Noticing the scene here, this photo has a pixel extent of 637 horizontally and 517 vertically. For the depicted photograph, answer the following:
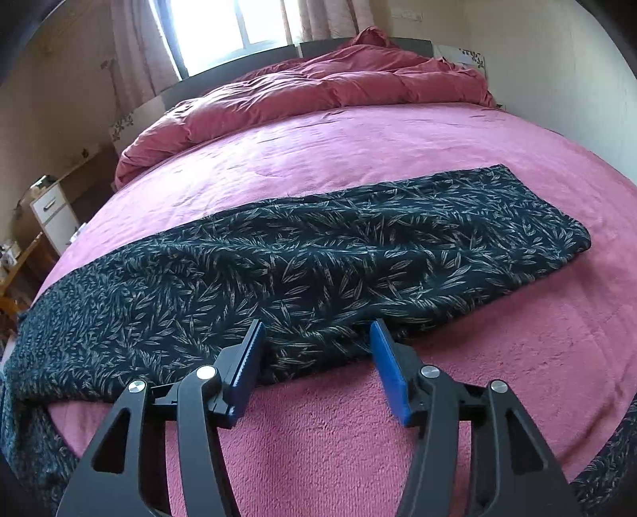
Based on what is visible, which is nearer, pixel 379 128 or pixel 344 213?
pixel 344 213

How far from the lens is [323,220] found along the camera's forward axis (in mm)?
192

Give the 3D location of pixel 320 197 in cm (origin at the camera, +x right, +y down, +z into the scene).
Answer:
(0.2, -6.4, 21.9)

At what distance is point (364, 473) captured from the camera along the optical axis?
0.069 metres

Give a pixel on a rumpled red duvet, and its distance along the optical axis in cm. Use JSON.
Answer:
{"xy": [319, 92], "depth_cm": 70.0}

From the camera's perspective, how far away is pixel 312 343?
0.112 meters

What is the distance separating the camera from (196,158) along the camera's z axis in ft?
1.728

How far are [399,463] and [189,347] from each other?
122mm

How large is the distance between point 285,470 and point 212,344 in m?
0.077

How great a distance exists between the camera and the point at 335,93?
0.701 meters

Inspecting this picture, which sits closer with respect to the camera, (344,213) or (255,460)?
(255,460)

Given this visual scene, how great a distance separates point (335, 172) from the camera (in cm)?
25.2

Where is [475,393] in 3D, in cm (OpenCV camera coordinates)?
(5.2, 4.2, 6.3)

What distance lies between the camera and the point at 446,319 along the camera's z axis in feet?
0.367

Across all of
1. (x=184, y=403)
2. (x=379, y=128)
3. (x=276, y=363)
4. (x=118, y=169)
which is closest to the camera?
(x=184, y=403)

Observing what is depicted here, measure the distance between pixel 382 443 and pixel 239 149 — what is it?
530 millimetres

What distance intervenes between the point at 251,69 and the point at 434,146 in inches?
59.25

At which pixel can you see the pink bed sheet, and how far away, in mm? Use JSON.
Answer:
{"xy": [358, 159], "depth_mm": 271}

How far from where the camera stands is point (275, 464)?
0.255ft
